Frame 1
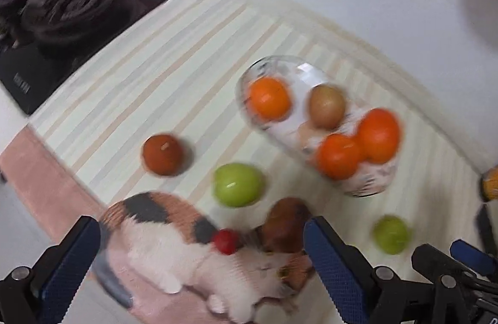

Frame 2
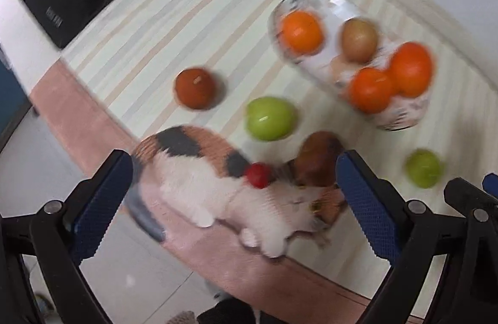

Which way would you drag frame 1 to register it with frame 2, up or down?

Up.

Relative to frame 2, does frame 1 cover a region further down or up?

Up.

